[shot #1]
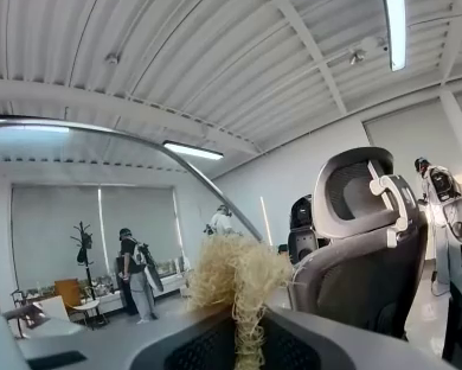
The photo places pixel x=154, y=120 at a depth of 238 centimetres.
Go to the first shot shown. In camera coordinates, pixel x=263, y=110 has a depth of 287 centimetres.
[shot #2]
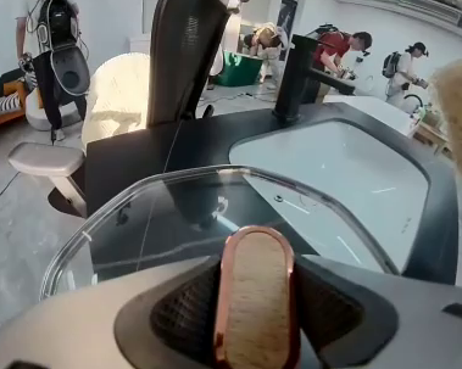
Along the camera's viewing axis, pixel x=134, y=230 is 17 centimetres out.
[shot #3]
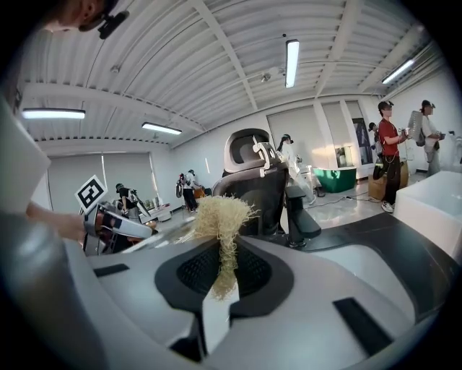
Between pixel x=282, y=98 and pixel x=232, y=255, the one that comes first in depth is pixel x=232, y=255.
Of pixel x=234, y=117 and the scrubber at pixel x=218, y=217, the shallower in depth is the scrubber at pixel x=218, y=217.
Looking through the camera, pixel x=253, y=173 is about 44 centimetres away.
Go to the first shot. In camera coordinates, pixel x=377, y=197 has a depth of 32 centimetres.
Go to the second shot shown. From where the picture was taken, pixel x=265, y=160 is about 28 centimetres away.
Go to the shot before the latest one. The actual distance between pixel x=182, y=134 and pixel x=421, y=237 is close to 41 centimetres.
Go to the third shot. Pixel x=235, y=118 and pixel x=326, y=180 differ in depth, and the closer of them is pixel x=326, y=180.
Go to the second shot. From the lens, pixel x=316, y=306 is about 8 centimetres away.
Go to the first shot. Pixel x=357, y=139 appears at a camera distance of 269 centimetres.
